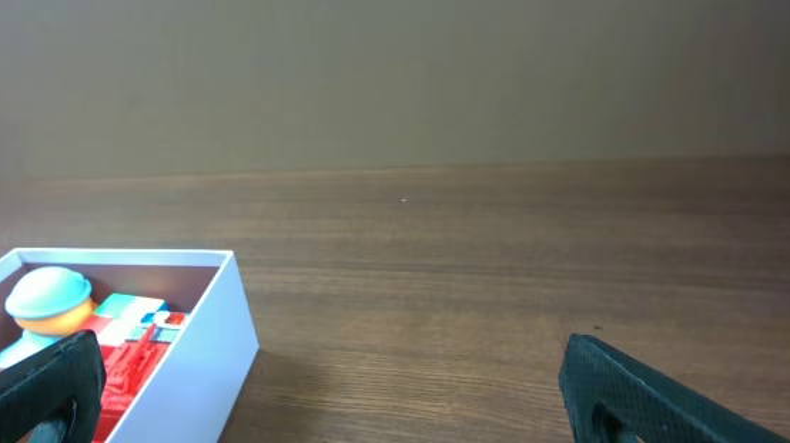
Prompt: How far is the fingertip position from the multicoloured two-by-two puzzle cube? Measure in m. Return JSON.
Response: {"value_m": 0.233}

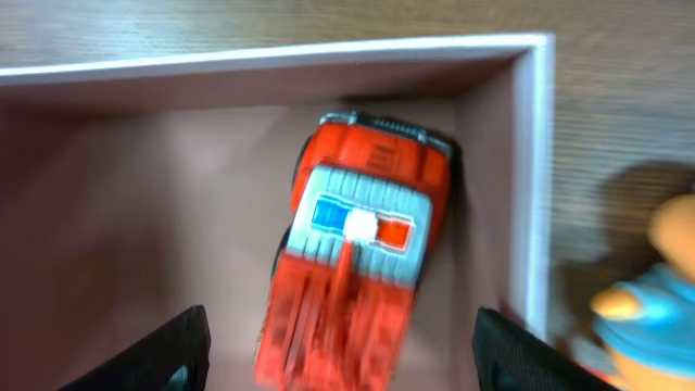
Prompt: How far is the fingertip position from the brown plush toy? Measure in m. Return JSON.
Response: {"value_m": 0.134}

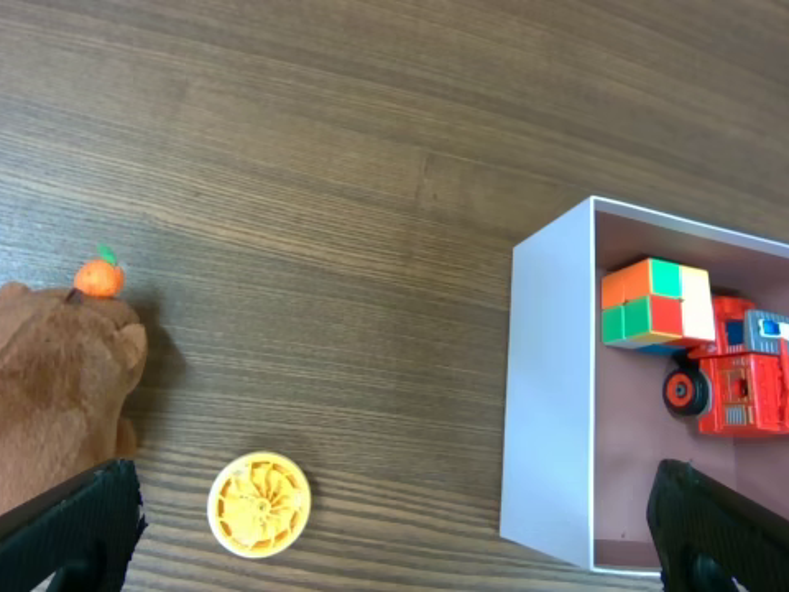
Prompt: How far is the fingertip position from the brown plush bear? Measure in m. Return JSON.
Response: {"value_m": 0.181}

